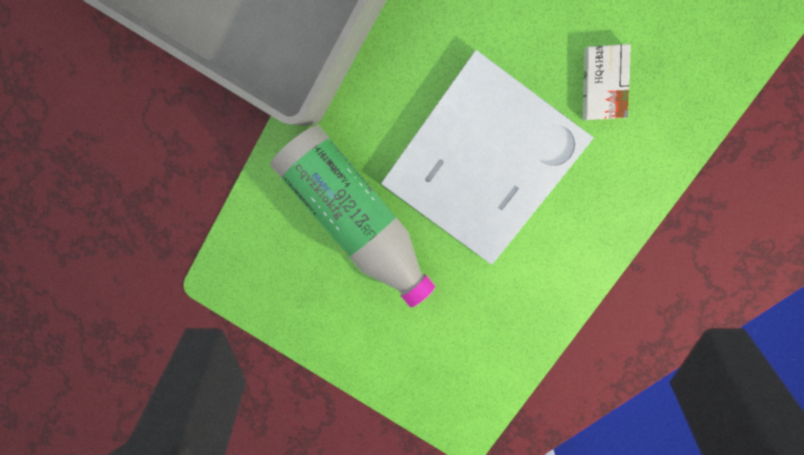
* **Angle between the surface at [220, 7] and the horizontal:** 0 degrees
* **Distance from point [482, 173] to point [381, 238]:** 10 centimeters
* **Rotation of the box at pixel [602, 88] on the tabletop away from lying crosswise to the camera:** 87 degrees
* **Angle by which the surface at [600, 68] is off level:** 0 degrees
